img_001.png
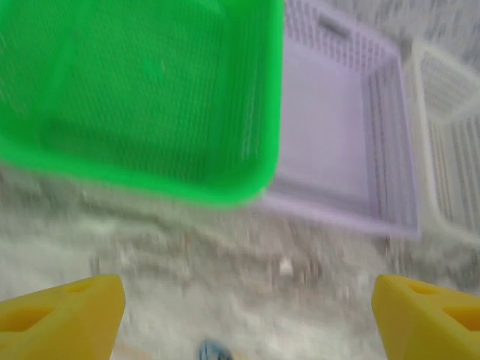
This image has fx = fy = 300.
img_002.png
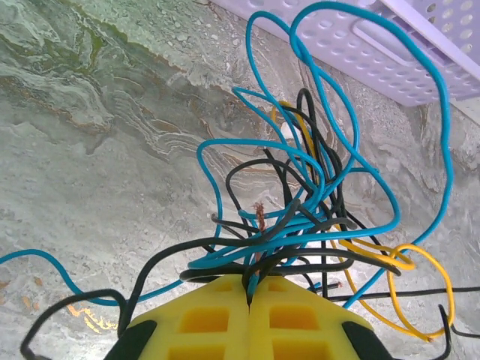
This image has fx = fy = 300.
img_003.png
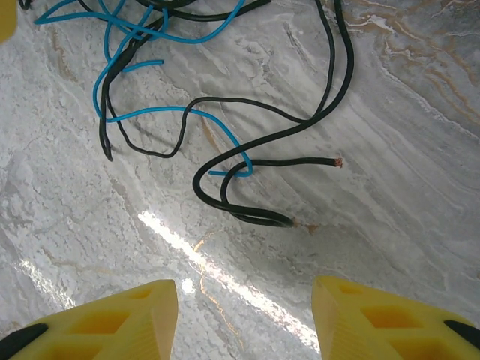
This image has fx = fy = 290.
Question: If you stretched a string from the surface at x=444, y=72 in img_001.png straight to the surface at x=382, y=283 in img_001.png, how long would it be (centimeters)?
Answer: 62.2 centimetres.

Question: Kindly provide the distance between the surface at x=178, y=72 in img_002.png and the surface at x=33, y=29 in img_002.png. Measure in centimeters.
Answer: 7.0 centimetres.

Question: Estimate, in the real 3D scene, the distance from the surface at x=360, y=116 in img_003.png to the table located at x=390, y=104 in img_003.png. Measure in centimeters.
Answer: 1.2 centimetres.

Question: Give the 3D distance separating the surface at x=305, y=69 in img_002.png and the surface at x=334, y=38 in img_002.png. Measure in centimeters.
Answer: 4.1 centimetres.

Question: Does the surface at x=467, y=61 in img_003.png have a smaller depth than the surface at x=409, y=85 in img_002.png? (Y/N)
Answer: Y.

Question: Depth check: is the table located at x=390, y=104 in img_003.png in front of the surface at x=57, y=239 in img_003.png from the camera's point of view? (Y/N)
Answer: Y.

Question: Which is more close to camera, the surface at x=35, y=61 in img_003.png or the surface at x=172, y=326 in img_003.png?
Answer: The surface at x=172, y=326 in img_003.png.

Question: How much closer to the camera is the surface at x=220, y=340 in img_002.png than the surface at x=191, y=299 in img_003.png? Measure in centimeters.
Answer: 8.6 centimetres.

